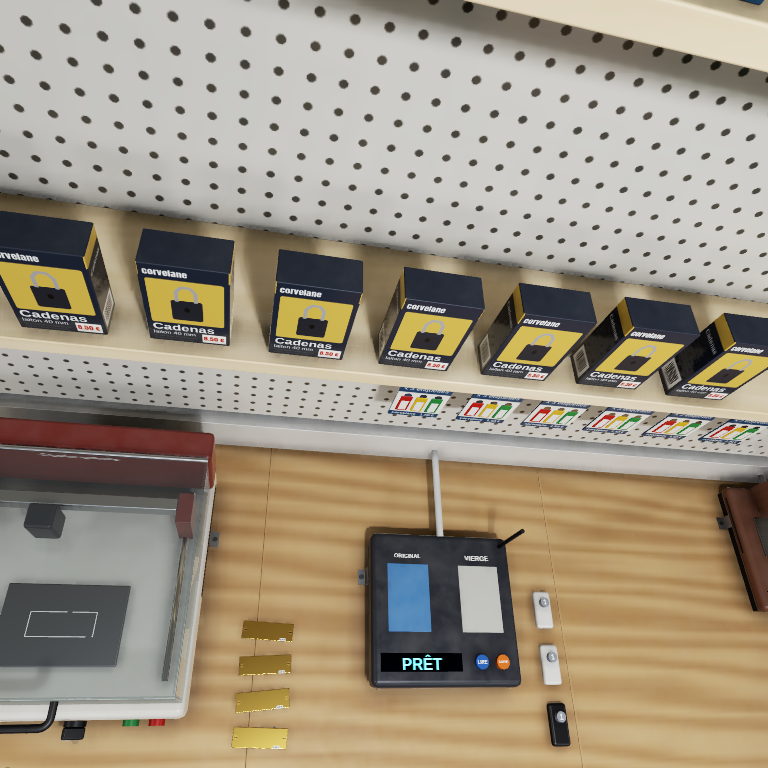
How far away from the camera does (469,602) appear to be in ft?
3.673

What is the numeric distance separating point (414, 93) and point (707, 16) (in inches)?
12.72

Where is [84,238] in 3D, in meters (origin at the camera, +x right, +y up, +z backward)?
(-0.257, 0.125, -0.510)

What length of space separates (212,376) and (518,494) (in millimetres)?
712

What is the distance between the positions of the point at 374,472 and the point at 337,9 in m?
0.919

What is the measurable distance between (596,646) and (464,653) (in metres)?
0.306

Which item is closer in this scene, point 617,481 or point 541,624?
point 541,624

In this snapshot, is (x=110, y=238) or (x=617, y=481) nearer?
(x=110, y=238)

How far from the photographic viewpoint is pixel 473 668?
3.495 ft

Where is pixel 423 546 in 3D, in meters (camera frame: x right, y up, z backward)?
(0.077, -0.315, -1.155)

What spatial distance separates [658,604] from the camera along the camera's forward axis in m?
1.265

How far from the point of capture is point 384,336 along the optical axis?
637 millimetres

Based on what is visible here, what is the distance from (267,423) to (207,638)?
0.396 m

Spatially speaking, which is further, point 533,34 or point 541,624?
point 541,624

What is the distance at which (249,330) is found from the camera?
2.108 ft

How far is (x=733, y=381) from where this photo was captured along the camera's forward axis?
2.306ft

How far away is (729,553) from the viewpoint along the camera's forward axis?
136.6 centimetres

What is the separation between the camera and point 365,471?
4.145ft

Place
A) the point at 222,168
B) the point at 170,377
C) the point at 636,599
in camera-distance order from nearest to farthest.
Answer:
1. the point at 222,168
2. the point at 170,377
3. the point at 636,599

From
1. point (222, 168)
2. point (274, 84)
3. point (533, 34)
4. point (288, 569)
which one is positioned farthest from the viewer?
point (288, 569)

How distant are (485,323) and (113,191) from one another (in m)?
0.451

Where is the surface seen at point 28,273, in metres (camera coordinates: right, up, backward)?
(-0.309, 0.096, -0.517)

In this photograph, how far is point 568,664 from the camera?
1.161 meters
